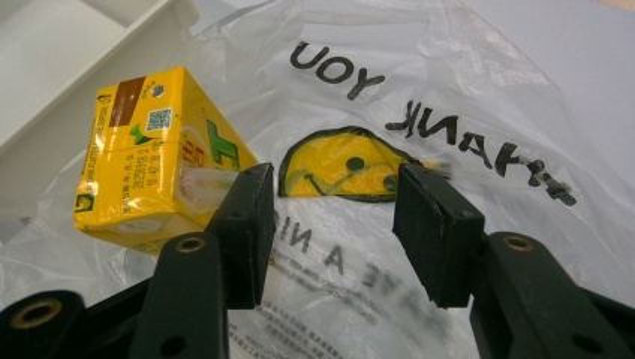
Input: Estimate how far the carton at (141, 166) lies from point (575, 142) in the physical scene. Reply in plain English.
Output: Best guess: 23.5 cm.
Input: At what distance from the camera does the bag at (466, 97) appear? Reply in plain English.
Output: It's about 18.5 cm away.
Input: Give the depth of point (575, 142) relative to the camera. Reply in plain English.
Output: The depth is 19.7 cm.
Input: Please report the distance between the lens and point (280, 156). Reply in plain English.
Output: Point (280, 156) sits about 23.2 cm away.
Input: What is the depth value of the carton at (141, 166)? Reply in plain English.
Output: Roughly 11.4 cm from the viewpoint.
